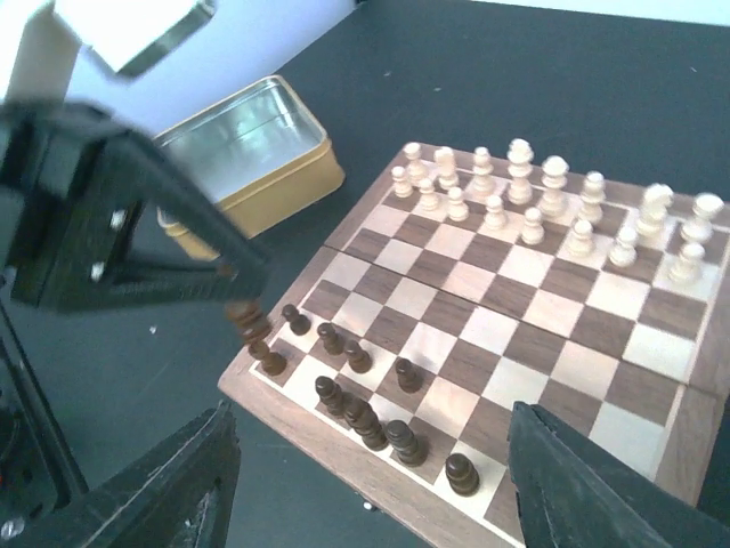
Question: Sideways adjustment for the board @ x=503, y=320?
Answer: right: 3.5 in

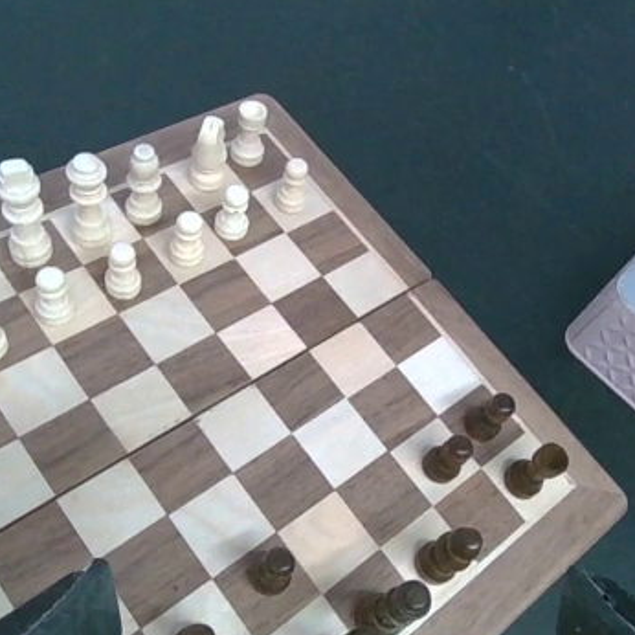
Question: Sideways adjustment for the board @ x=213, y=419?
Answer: left: 2.1 in

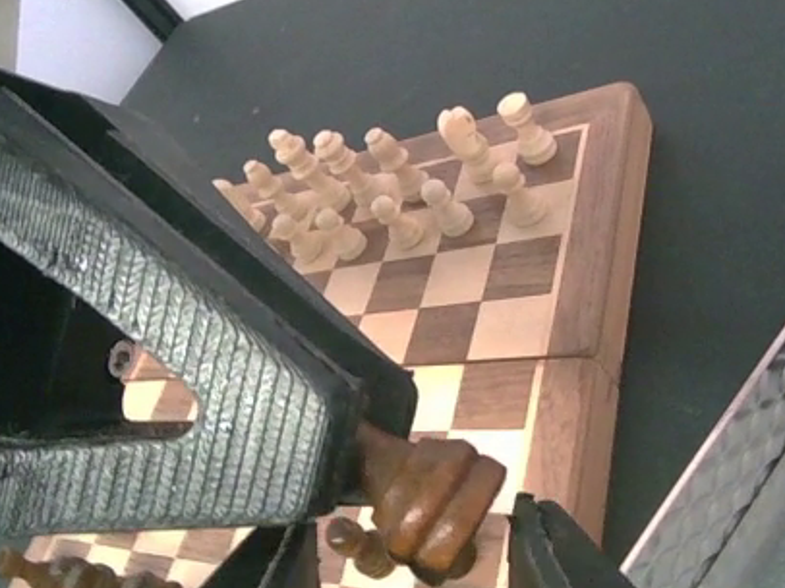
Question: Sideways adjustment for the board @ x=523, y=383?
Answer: right: 1.6 in

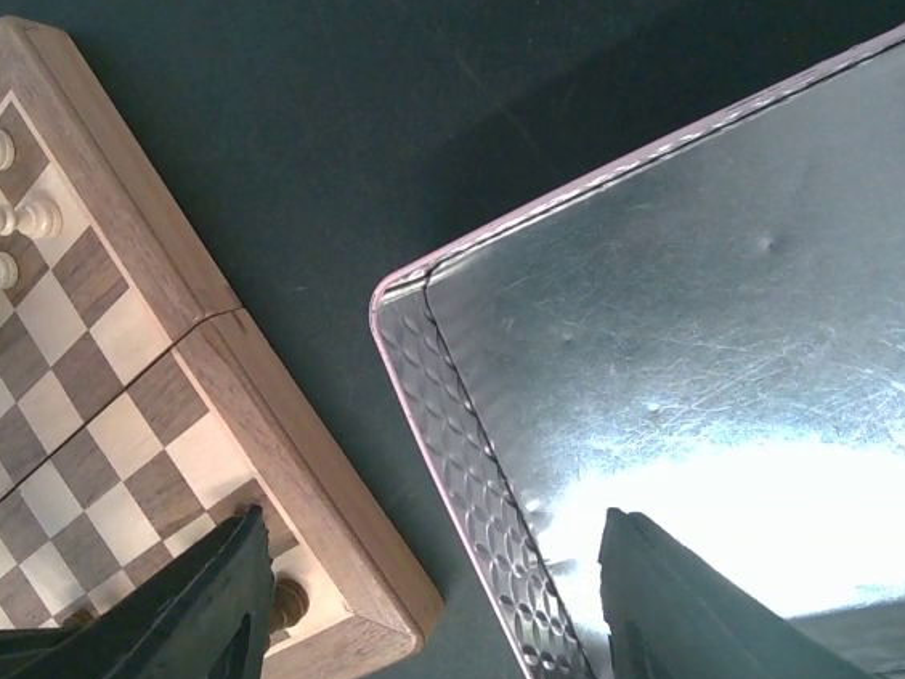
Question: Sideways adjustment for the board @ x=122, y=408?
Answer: left: 4.9 in

